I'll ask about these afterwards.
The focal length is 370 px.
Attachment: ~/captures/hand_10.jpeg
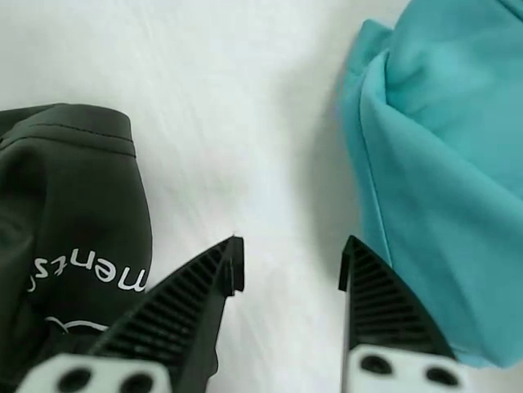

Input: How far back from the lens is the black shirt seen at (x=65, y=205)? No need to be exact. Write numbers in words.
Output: one hundred sixty-five millimetres
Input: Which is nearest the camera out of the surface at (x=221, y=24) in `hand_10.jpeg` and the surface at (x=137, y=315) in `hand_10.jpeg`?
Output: the surface at (x=137, y=315) in `hand_10.jpeg`
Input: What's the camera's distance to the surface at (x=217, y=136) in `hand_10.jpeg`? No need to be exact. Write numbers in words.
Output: one hundred eighty-three millimetres
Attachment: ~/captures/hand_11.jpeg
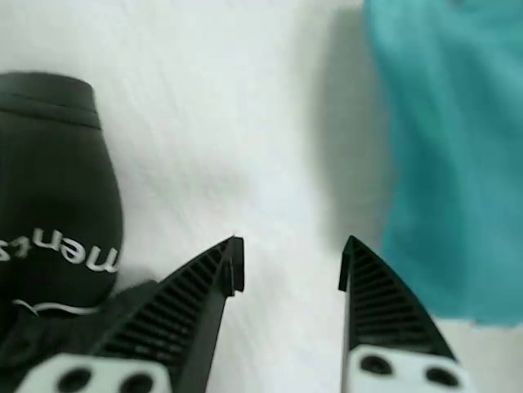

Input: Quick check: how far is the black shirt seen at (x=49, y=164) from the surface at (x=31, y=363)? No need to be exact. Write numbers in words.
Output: one hundred seven millimetres
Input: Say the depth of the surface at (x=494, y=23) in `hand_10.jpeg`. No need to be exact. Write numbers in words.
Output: one hundred fifty-two millimetres
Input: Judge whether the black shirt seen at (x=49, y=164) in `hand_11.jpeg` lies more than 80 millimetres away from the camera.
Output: yep
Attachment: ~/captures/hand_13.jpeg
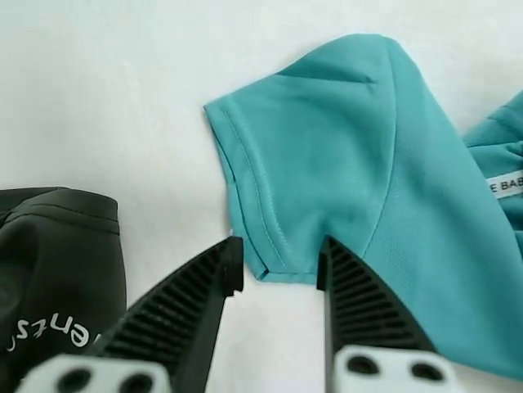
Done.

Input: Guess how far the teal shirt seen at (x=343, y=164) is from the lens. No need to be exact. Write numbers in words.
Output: one hundred ninety-one millimetres
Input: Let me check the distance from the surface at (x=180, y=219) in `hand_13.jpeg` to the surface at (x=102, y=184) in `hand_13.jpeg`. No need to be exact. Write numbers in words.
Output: fifty-three millimetres
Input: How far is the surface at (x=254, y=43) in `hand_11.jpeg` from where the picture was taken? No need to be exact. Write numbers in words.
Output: one hundred sixty millimetres
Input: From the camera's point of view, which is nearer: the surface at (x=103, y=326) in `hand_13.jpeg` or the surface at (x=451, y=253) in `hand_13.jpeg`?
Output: the surface at (x=451, y=253) in `hand_13.jpeg`
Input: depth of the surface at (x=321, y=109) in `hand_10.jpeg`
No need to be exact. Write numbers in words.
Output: one hundred seventy-four millimetres
